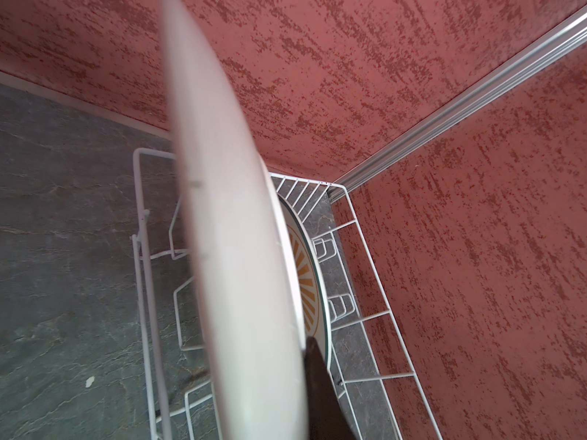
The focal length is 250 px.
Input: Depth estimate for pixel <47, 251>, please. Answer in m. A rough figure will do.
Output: 0.22
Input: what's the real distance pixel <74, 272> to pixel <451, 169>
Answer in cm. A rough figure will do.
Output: 61
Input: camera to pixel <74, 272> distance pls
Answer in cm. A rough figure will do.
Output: 23
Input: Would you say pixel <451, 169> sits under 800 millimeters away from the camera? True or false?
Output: True.
